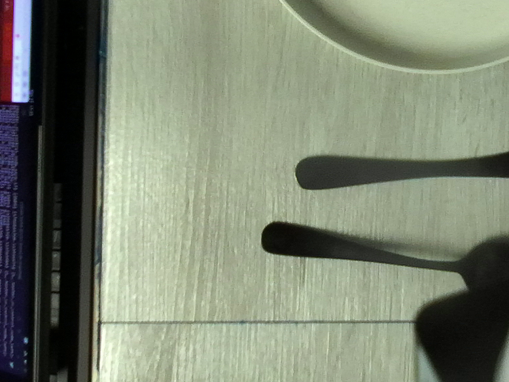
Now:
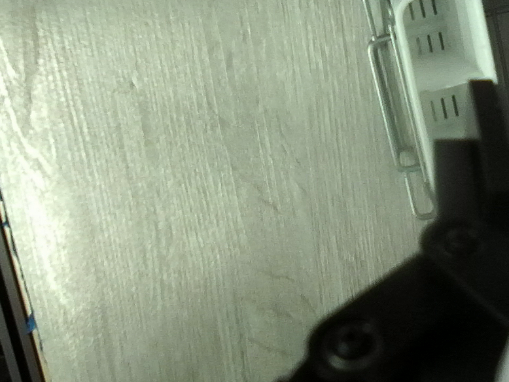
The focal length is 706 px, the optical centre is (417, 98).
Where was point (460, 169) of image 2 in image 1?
on the gripper
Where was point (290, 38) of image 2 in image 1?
out of view
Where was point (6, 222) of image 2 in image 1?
out of view
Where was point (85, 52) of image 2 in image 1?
out of view
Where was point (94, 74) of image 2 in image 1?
out of view
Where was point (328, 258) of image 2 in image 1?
out of view
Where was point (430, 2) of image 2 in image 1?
out of view
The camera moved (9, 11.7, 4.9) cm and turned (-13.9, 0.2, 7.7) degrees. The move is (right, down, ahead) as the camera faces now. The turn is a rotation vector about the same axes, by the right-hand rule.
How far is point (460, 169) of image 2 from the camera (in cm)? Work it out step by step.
In image 1: it moves with the camera, so can't triangulate
Depth by eye ≈ 13.1 cm
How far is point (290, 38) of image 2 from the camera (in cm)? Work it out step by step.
In image 1: out of view, so can't triangulate
Depth by eye ≈ 44.7 cm
